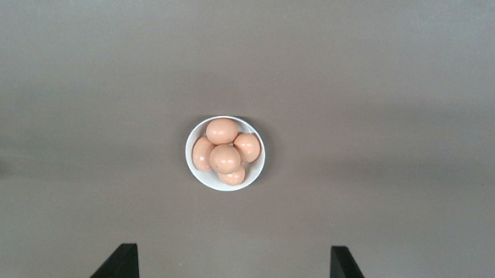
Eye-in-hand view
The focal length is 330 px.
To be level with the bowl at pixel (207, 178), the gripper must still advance 34 centimeters.
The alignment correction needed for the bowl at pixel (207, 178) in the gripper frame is 7 centimeters left and 5 centimeters down.
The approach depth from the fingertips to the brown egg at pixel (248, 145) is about 32 centimeters.
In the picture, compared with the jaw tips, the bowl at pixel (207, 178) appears higher.
